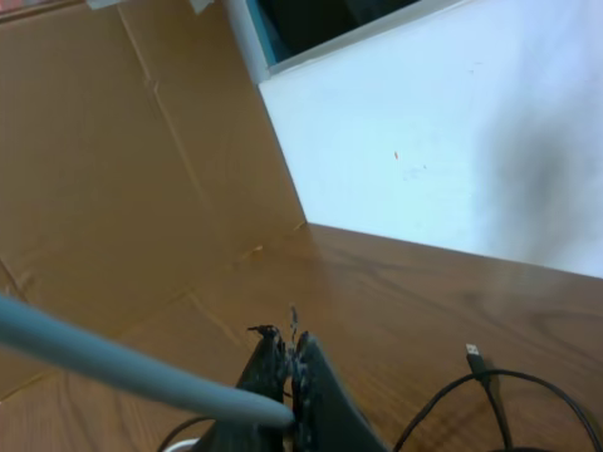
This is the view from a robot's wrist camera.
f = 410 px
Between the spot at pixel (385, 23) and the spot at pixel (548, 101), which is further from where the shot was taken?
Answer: spot at pixel (385, 23)
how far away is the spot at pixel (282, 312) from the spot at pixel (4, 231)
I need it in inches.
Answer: 19.9
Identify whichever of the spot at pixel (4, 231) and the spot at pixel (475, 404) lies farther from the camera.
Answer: spot at pixel (4, 231)
